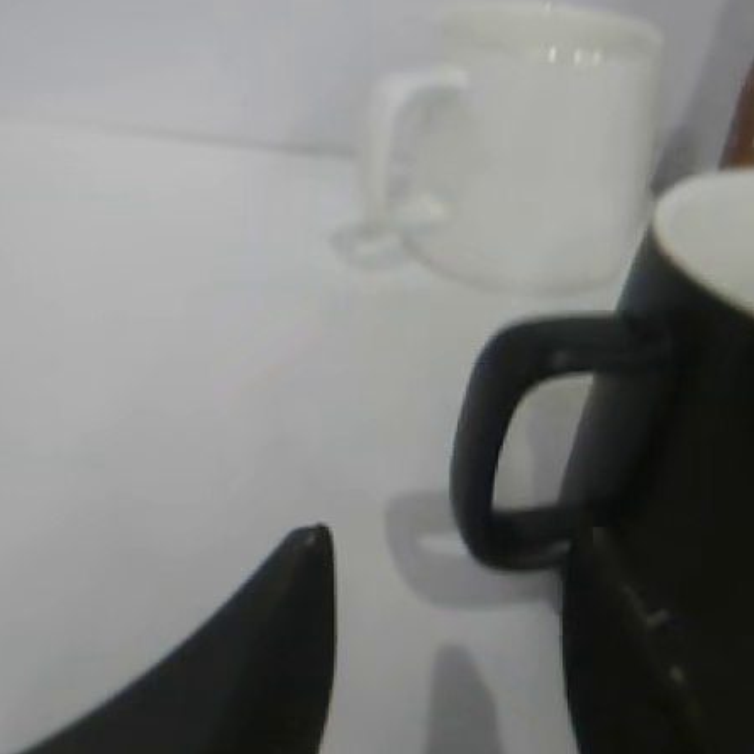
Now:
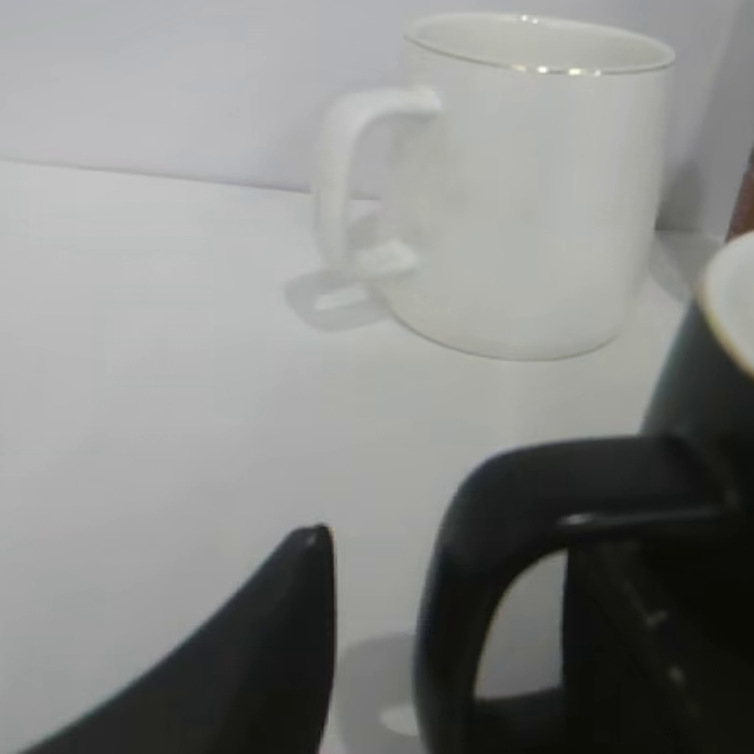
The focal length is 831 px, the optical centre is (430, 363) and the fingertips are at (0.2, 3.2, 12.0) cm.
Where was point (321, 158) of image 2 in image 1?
[366, 126]
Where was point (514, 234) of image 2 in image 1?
[524, 190]
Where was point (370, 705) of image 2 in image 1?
[412, 534]
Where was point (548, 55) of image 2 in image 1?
[556, 42]
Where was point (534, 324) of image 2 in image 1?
[541, 264]
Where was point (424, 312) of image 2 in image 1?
[448, 255]
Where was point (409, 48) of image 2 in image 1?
[440, 37]
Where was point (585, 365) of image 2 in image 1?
[585, 299]
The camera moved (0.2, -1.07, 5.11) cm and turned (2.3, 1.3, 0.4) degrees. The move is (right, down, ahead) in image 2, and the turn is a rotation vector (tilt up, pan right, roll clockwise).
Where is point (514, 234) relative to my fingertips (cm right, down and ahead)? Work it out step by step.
Same point in image 1: (524, 190)
Lens distortion: small, but the parallax is too slight for a reliable depth
Estimated depth: about 23.7 cm
Right of the camera = (x - centre x) * depth / focal length = (514 - 430) * 23.7 / 831 = 2.4 cm
Down from the camera = (y - centre y) * depth / focal length = (234 - 363) * 23.7 / 831 = -3.7 cm
From the fingertips = (right, down, depth) - fingertips = (2.4, -3.7, 23.7) - (0.2, 3.2, 12.0) = (2.2, -6.9, 11.7) cm
Would closing now pinch that exact spot? no
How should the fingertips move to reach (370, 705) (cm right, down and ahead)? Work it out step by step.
Same point in image 1: (412, 534)
Lens distortion: small
With the camera's turn undone = (412, 534) rotated by (-2.3, -1.3, -0.4) degrees = (394, 569)
Disparity in y = 569 - 705 = -136 px
Pixels from centre = 569 - 363 = 206 px
Depth = (focal length * move down - pixels from centre * move ahead) / disparity = (831 * (-1.07) - 206 * 5.11) / (-136) = (-889.17 - 1052.66) / (-136) = -1941.83 / (-136) = 14.3 cm
Right of the camera = (x - centre x) * depth / focal length = (370 - 430) * 14.3 / 831 = -1.0 cm
Down from the camera = (y - centre y) * depth / focal length = (705 - 363) * 14.3 / 831 = 5.9 cm
From the fingertips = (right, down, depth) - fingertips = (-1.0, 5.9, 14.3) - (0.2, 3.2, 12.0) = (-1.2, 2.7, 2.3) cm
Would closing now pinch that exact spot? no
